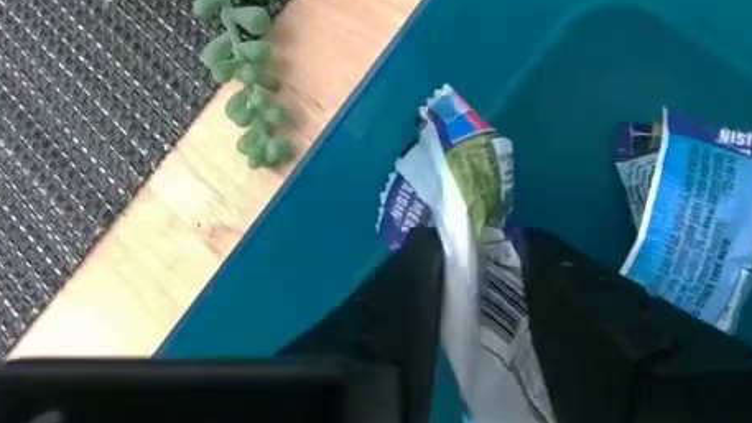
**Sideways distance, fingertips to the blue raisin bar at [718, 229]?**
4.6 cm to the right

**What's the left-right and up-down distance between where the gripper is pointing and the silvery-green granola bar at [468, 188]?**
0.4 cm to the left, 1.4 cm up

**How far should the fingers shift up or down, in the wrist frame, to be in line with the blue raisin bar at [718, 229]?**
0.5 cm up

